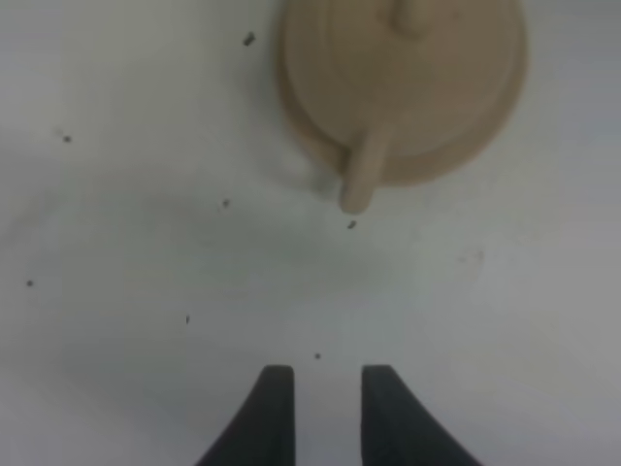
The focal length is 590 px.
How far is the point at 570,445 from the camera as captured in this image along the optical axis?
11.51 inches

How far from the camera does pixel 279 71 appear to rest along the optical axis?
270 millimetres

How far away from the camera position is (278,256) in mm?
287

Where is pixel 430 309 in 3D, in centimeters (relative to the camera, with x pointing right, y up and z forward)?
(5.9, -3.8, 28.7)

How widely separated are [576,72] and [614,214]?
67 millimetres

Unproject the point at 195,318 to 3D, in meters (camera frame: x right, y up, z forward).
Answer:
(-0.057, -0.044, 0.295)

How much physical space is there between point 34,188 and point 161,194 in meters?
0.065

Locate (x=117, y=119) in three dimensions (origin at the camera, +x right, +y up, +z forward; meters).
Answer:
(-0.092, 0.054, 0.287)

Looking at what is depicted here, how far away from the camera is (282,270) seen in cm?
28.8

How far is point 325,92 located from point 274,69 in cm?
6.0

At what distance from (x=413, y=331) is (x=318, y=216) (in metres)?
0.073

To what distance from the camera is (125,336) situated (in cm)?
30.2

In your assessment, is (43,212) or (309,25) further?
(43,212)

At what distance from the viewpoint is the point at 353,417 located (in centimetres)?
29.7

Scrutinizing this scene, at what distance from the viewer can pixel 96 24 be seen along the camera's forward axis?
11.08 inches

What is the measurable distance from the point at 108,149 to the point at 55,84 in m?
0.039

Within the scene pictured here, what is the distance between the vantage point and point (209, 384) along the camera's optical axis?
0.300 meters

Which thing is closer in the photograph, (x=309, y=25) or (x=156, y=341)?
(x=309, y=25)

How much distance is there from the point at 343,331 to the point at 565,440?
4.77 inches

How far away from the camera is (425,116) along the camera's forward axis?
0.221 meters
